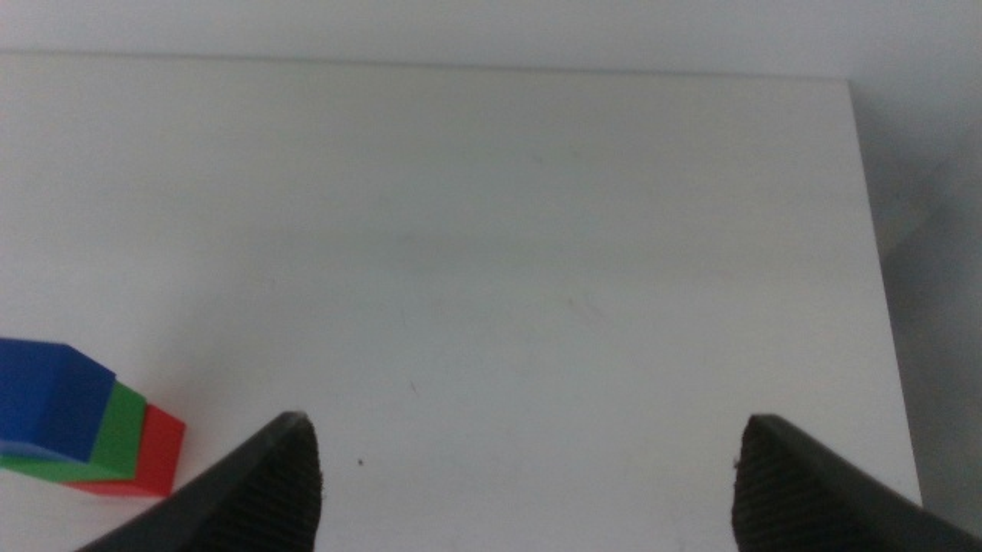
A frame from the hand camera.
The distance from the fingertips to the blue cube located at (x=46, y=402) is 31.3 centimetres.
